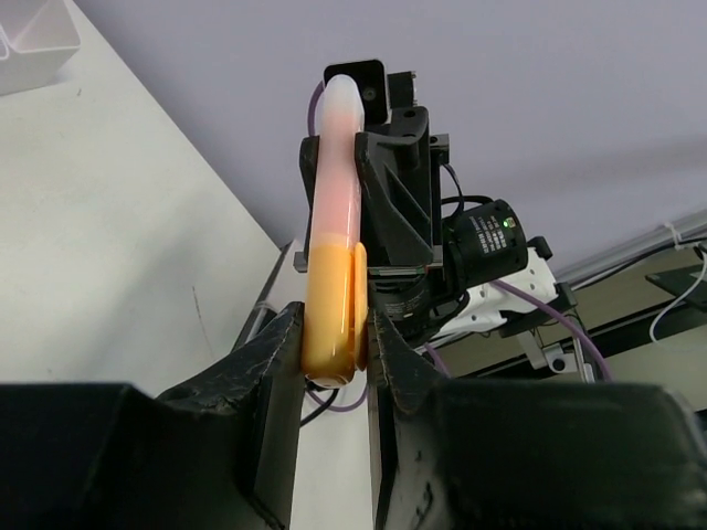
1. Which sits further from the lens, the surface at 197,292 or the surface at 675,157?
The surface at 675,157 sits farther back.
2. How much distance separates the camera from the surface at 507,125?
I'd say 24.8 inches.
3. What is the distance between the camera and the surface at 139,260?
The camera is 18.5 inches from the surface at 139,260.
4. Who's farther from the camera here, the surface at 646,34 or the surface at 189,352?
The surface at 646,34.
